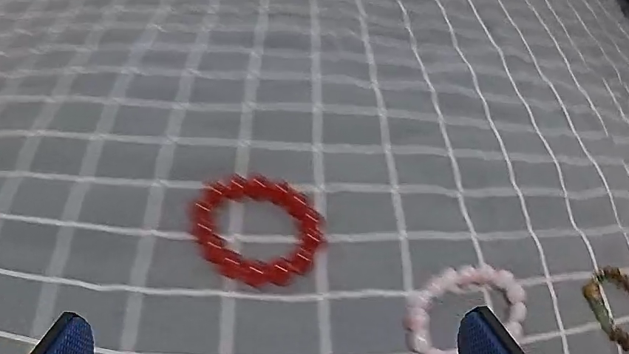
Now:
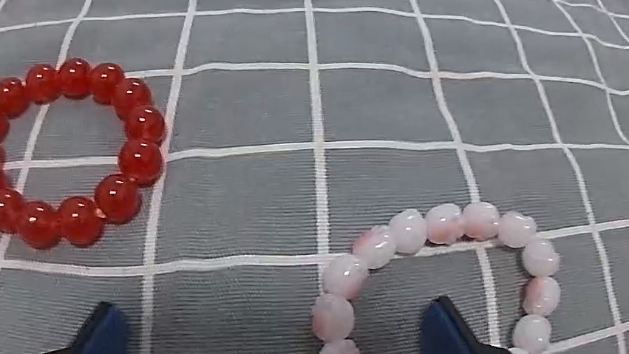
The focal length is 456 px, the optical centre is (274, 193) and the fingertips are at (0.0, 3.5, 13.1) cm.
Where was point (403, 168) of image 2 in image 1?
[445, 247]
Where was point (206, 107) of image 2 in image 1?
[341, 212]
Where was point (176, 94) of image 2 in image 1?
[323, 204]
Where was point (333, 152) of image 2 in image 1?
[410, 239]
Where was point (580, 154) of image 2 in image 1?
[543, 238]
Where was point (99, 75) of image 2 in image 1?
[277, 188]
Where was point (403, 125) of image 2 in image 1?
[444, 224]
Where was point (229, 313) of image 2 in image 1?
[366, 318]
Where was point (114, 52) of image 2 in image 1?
[277, 171]
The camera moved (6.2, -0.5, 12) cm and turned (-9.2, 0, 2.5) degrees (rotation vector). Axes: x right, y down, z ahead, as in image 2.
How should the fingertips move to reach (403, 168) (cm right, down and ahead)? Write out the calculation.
In image 1: (445, 247)
Lens distortion: too large to triangulate
Depth by eye ≈ 14.1 cm
Right of the camera = (x - centre x) * depth / focal length = (403 - 274) * 14.1 / 456 = 4.0 cm
Down from the camera = (y - centre y) * depth / focal length = (168 - 193) * 14.1 / 456 = -0.8 cm
Offset = (right, down, depth) - fingertips = (4.0, -0.8, 14.1) - (0.0, 3.5, 13.1) = (4.0, -4.3, 1.0) cm
Would the fingertips close on that exact spot? no
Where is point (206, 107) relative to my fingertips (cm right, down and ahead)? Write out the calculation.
In image 1: (341, 212)
Lens distortion: small
With the camera's turn undone = (341, 212) rotated by (9.2, 0, -2.5) degrees = (341, 136)
Disparity in x = 341 - 206 = 135 px
Pixels from centre = 341 - 274 = 67 px
Depth = (focal length * move right - pixels from centre * move ahead) / disparity = (456 * 6.2 - 67 * 12) / 135 = (2827.2 - 804) / 135 = 2023.2 / 135 = 15.0 cm
Right of the camera = (x - centre x) * depth / focal length = (206 - 274) * 15.0 / 456 = -2.2 cm
Down from the camera = (y - centre y) * depth / focal length = (107 - 193) * 15.0 / 456 = -2.8 cm
Offset = (right, down, depth) - fingertips = (-2.2, -2.8, 15.0) - (0.0, 3.5, 13.1) = (-2.2, -6.3, 1.9) cm
Would the fingertips close on that exact spot? no
